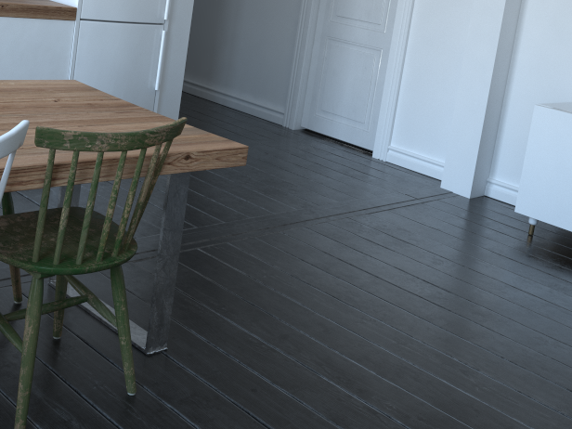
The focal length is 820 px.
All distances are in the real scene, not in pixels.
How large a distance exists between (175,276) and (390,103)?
333 centimetres

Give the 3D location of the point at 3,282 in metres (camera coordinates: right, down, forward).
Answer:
(-1.03, 0.24, 3.09)

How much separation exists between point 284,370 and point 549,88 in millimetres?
2955

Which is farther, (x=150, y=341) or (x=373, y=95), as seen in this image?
(x=373, y=95)

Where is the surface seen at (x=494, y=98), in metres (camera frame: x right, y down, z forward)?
(1.31, -0.71, 5.05)

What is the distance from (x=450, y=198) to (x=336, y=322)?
2.18 metres

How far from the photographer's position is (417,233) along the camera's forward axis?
4359mm

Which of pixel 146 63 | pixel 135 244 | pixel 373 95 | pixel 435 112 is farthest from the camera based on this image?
pixel 373 95

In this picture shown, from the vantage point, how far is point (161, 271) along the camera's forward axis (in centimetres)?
267

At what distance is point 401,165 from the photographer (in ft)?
18.8

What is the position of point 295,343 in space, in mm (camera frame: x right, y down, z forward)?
(35, 440, 2973)

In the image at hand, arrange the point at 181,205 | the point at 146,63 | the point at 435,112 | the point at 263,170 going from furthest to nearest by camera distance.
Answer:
1. the point at 435,112
2. the point at 263,170
3. the point at 146,63
4. the point at 181,205

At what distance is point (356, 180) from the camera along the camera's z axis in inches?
205

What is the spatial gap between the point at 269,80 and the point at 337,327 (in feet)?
12.3

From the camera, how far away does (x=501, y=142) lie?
519cm

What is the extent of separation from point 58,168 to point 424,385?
143cm

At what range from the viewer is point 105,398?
2.48 meters

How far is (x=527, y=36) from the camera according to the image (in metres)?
4.95

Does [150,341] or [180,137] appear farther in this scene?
[150,341]

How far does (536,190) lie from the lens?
14.7 feet

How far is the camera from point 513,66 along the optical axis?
5.05m

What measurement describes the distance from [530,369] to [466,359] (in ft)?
0.76

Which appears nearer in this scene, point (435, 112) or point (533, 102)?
point (533, 102)
